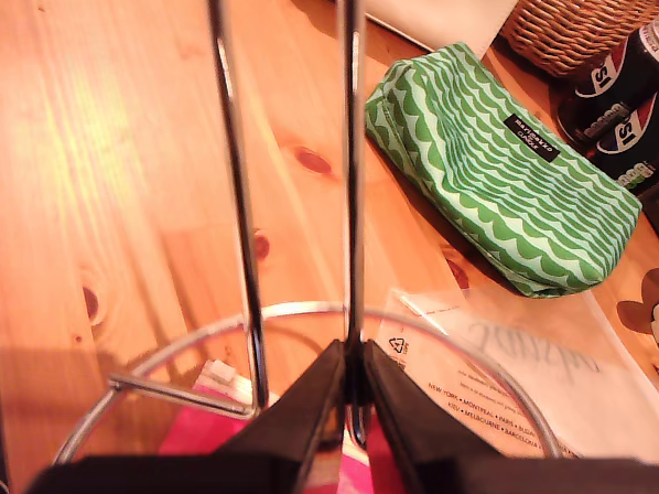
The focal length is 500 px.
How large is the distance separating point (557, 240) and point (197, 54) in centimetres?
28.6

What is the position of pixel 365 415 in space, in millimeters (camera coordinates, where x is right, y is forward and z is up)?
(8, 116, -39)

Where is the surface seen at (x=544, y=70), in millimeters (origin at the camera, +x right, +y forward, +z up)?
(220, 505, 180)

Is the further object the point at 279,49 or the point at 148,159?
the point at 279,49

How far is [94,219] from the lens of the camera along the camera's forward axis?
282 mm

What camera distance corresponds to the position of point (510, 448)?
0.300 metres

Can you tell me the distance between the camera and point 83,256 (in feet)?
0.888

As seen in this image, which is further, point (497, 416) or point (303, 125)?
point (303, 125)

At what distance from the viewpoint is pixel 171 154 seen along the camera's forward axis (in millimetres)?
321

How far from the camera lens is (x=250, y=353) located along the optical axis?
269 millimetres

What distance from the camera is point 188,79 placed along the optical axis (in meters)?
0.355

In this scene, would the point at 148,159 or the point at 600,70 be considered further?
the point at 600,70

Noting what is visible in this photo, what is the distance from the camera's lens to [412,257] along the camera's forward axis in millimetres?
347

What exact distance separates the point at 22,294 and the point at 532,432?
0.984 ft

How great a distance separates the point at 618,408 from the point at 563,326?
64 millimetres

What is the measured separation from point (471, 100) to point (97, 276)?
0.318 m

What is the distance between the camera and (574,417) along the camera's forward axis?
1.068ft
